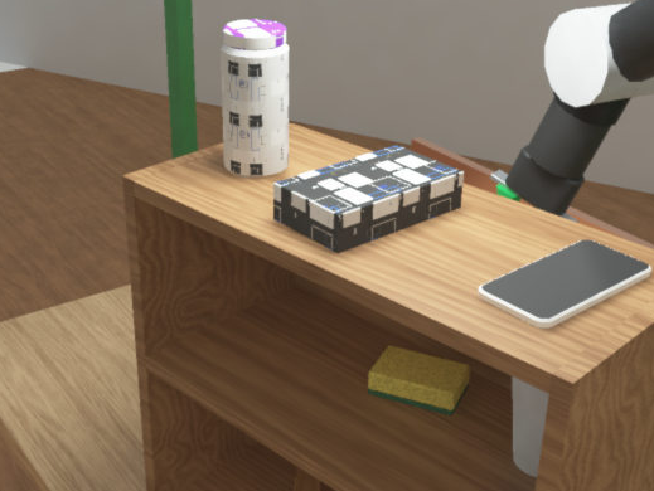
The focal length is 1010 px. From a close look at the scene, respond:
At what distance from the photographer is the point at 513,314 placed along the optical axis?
0.771 meters

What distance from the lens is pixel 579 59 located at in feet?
3.599

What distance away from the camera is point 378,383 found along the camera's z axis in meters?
1.019

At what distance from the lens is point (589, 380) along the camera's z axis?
71.2cm

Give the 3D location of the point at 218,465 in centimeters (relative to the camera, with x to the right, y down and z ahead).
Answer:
(-13.3, 27.0, 123.9)

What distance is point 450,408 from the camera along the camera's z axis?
0.996m

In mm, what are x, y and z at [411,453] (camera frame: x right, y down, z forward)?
(79, 195, 946)

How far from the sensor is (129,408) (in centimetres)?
137.3

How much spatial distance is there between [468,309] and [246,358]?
370 mm

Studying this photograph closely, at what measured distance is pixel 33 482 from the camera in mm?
2310

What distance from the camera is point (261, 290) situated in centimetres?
119.1

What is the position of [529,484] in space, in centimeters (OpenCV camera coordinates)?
(18.3, 21.5, 91.2)

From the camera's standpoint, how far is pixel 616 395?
762mm
